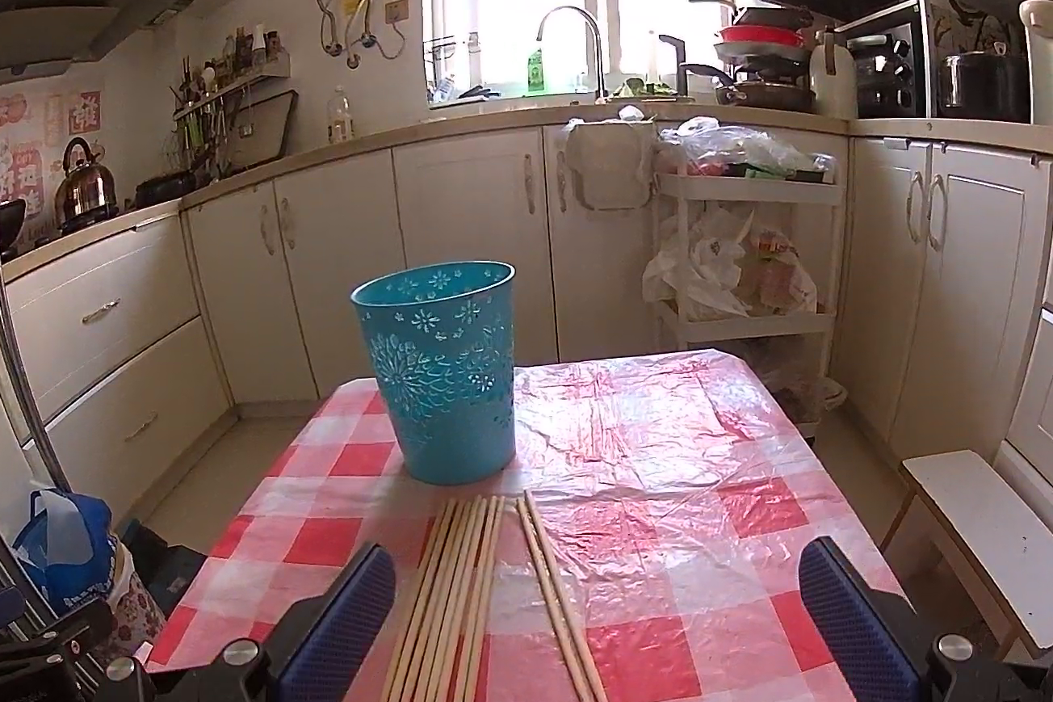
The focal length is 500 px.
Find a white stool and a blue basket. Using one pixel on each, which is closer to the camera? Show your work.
White stool: at (973, 522), depth: about 51.7 cm
Blue basket: at (434, 325), depth: about 32.1 cm
Comparison: 32.1 < 51.7
Answer: blue basket
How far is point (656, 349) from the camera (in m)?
1.234
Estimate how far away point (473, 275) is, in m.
0.422
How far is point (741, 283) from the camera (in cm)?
101.1
